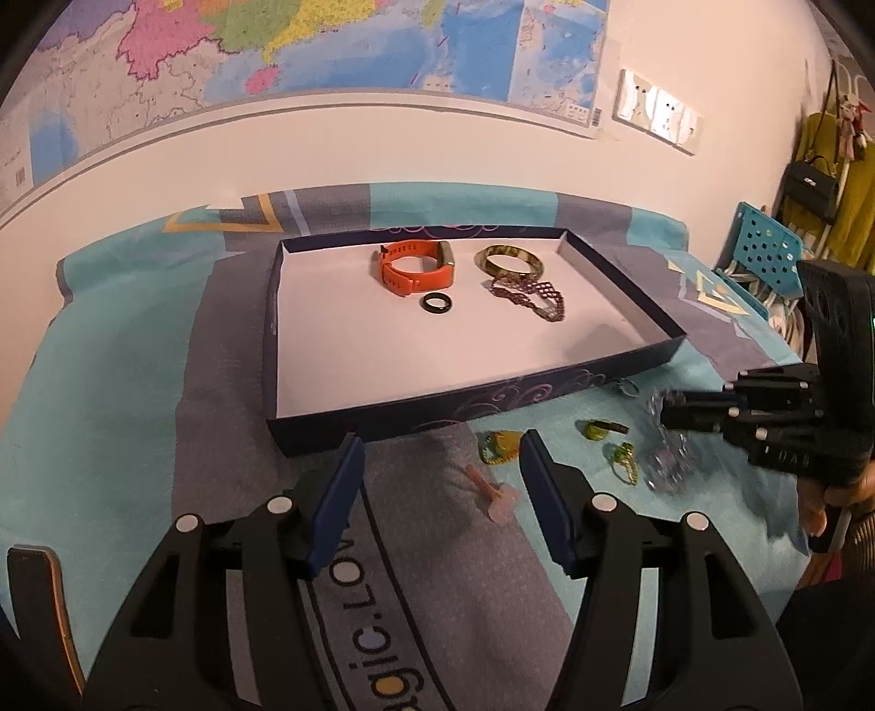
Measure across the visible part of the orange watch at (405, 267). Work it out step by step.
Actual size ≈ 5.9 cm
Edges: (379, 272), (453, 259)
Size in pixels = √((453 - 379)² + (272 - 259)²) = 75 px
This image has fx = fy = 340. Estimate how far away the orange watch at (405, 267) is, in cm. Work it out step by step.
Distance = focal length × actual size / size in pixels = 340 × 5.9 / 75 = 26.7 cm
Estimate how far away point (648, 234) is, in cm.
49.7
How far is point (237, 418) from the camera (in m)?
0.159
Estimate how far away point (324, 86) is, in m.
0.246
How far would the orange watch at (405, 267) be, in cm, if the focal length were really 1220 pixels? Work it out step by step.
Distance = focal length × actual size / size in pixels = 1220 × 5.9 / 75 = 96.0 cm
